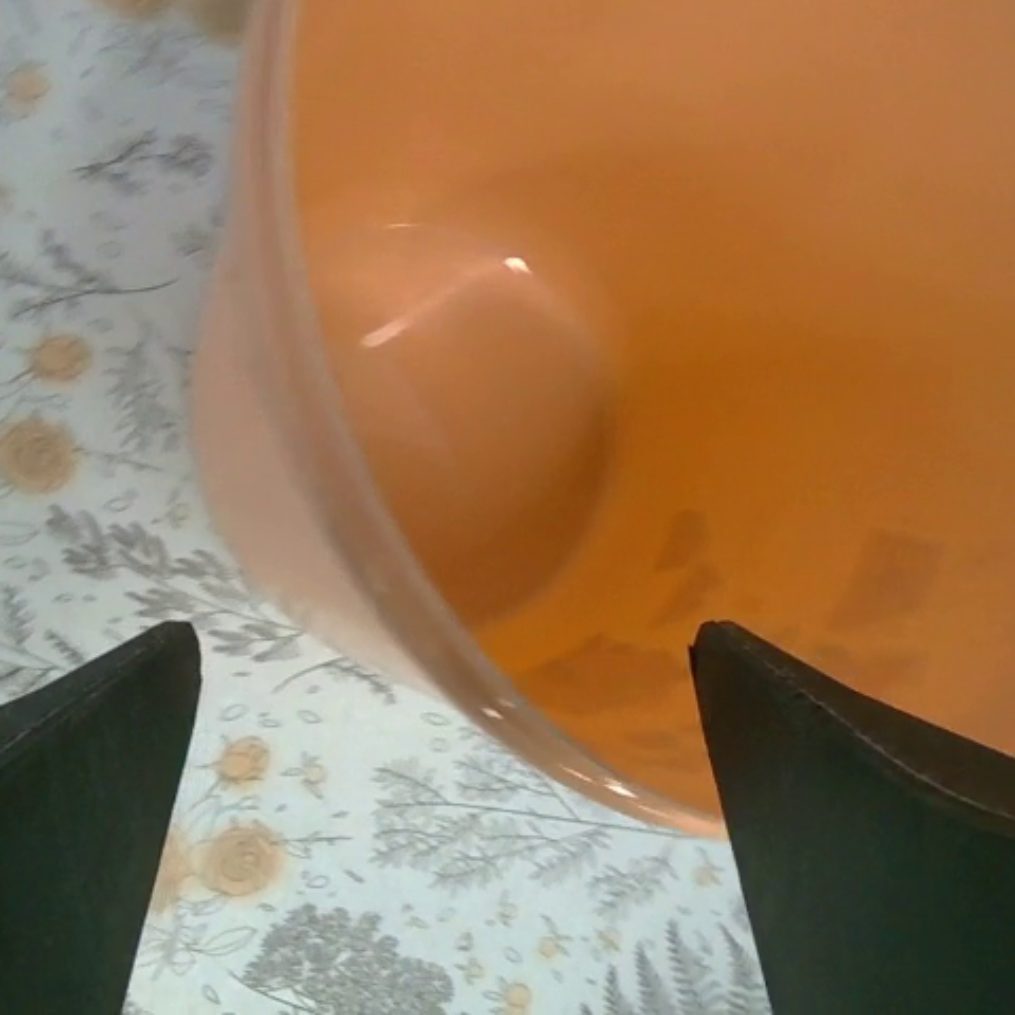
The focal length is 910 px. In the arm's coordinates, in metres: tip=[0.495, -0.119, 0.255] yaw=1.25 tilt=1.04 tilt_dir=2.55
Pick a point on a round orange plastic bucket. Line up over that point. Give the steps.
Round orange plastic bucket: pixel (749, 318)
Going straight down, the gripper lands at: (452, 631)
Error right in the picture ~ 0.155 m
Error up in the picture ~ 0.105 m
Picture right, in the arm's axes = (cos(yaw), sin(yaw)) = (cos(1.25), sin(1.25)) = (0.315, 0.949)
Picture up, in the arm's axes = (-sin(yaw), cos(yaw)) = (-0.949, 0.315)
Move = error right * picture right + error up * picture up = 0.155 * (0.315, 0.949) + 0.105 * (-0.949, 0.315) = (-0.051, 0.180) m
Goal = tip + move = (0.495, -0.119) + (-0.051, 0.180) = (0.444, 0.061) m
Length of the move = sqrt((-0.051)**2 + 0.180**2) = 0.187 m
Lined up before the move (within 0.02 m)? 0.187 >= 0.02, so no
